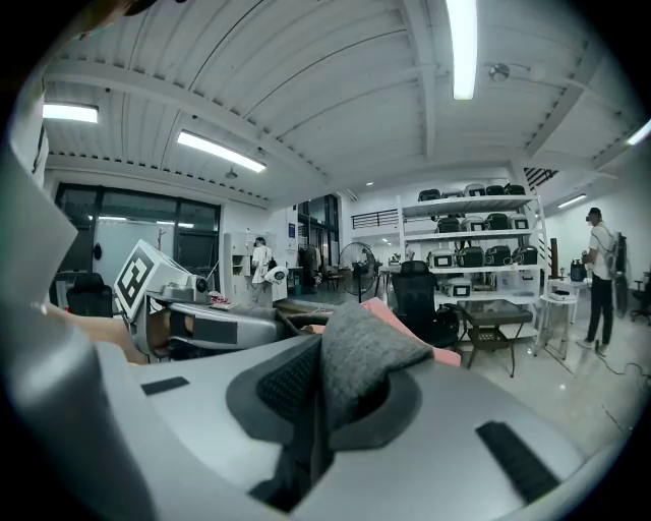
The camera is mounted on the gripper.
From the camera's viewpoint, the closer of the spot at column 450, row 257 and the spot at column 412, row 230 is the spot at column 450, row 257.
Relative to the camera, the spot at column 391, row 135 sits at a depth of 1.8 m.
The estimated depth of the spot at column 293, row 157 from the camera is 2.1 m.
